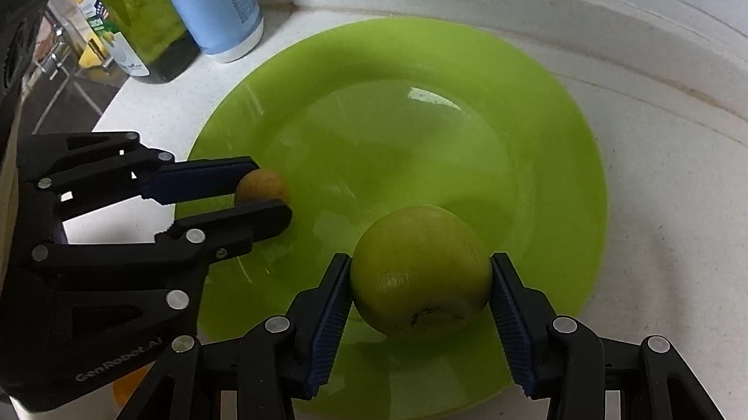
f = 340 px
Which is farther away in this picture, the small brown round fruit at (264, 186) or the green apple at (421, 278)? the small brown round fruit
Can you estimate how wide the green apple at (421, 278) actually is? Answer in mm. 46 mm
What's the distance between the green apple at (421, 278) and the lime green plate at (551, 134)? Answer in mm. 103 mm
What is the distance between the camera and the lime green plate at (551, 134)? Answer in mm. 158 mm
